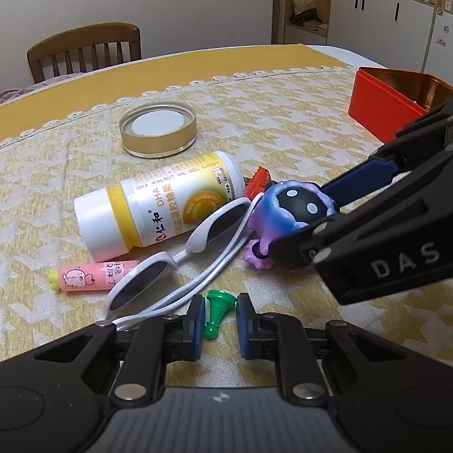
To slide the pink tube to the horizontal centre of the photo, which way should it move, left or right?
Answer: right
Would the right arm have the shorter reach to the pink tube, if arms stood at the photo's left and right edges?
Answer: no
